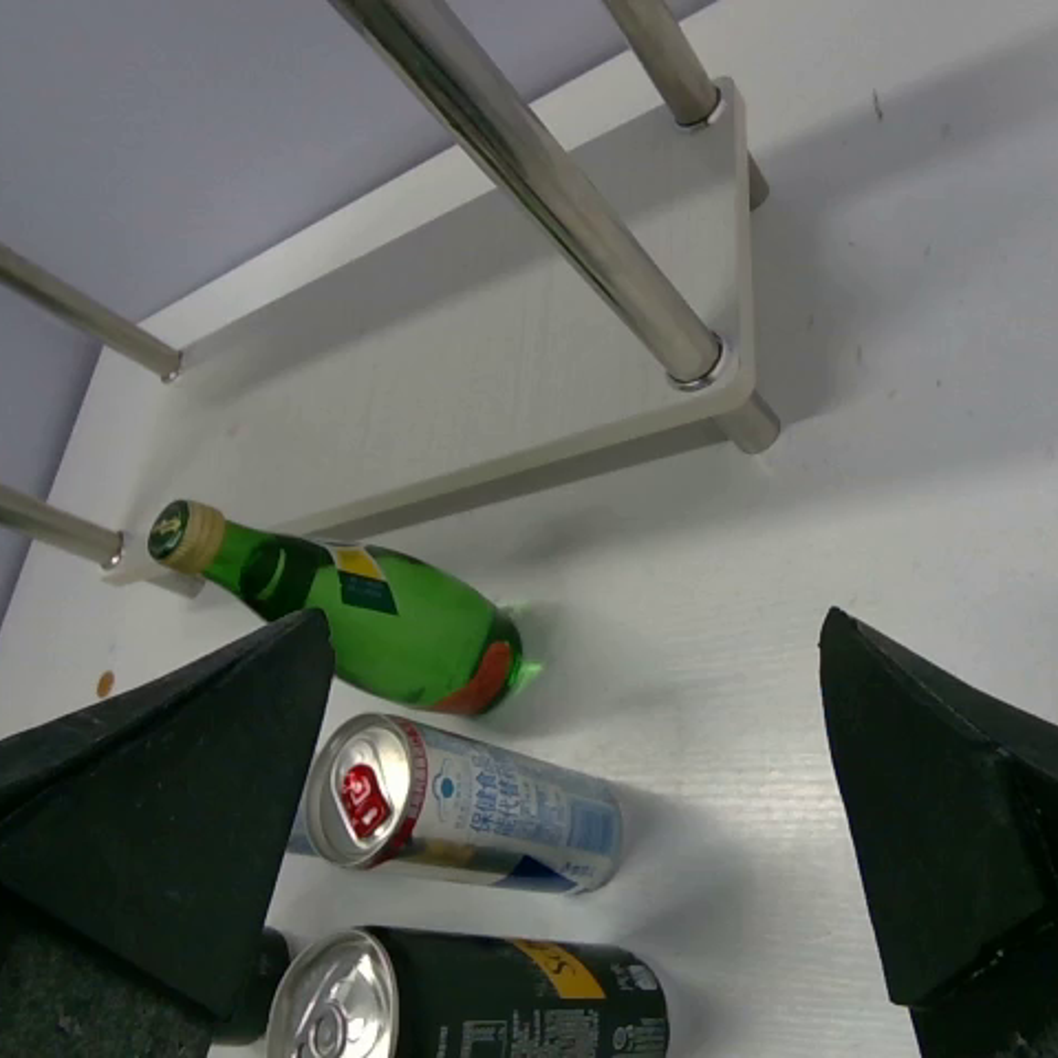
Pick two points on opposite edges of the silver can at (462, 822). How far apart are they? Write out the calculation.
Actual span ~ 4.9 cm
Endpoints: (456, 878), (473, 738)
Span in pixels = sqrt((473 - 456)**2 + (878 - 738)**2) = 141 px
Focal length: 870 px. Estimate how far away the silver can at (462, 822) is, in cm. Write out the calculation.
Depth = focal length * actual span / span in pixels = 870 * 4.9 / 141 = 30.2 cm
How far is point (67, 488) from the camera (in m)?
0.871
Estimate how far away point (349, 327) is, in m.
0.552
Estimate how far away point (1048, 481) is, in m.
0.340
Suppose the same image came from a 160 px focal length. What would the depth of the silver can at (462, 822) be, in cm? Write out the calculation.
Depth = focal length * actual span / span in pixels = 160 * 4.9 / 141 = 5.6 cm
